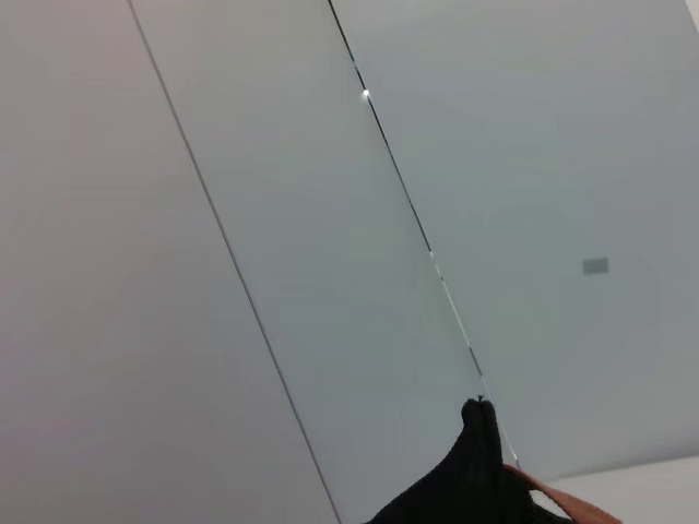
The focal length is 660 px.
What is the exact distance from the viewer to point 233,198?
62.9 cm

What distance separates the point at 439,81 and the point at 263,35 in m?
0.259

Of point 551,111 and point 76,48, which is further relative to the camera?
point 551,111

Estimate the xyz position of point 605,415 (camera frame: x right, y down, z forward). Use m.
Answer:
(0.347, 0.198, 0.884)

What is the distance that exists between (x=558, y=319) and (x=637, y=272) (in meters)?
0.114

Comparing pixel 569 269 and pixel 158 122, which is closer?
pixel 158 122

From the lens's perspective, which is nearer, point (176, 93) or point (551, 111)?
point (176, 93)

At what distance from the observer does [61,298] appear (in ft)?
1.408

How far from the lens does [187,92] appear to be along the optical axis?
622 millimetres

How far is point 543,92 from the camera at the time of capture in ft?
2.799

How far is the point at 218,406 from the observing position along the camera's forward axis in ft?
1.731

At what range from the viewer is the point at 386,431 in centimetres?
71.4

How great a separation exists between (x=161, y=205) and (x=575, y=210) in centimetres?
54.7

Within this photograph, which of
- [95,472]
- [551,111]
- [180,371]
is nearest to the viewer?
[95,472]

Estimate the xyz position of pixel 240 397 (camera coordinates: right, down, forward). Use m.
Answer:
(-0.084, 0.110, 0.551)

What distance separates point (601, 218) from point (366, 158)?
0.309 m

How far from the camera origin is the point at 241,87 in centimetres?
70.2

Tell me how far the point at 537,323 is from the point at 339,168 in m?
0.344

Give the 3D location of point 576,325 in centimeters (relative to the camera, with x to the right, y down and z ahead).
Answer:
(30.8, 8.0, 88.2)

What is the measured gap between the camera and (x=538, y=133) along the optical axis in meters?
0.863

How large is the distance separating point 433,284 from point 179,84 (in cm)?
45.7

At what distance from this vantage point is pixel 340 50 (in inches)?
36.80

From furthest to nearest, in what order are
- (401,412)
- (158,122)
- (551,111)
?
(551,111) → (401,412) → (158,122)
